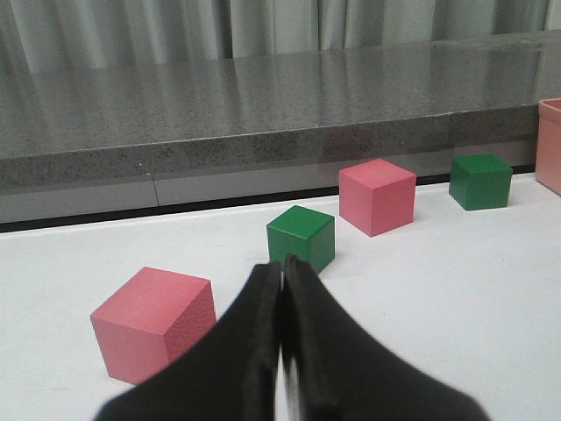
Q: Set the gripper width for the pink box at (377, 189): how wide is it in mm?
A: 81
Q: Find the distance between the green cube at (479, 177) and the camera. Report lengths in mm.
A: 485
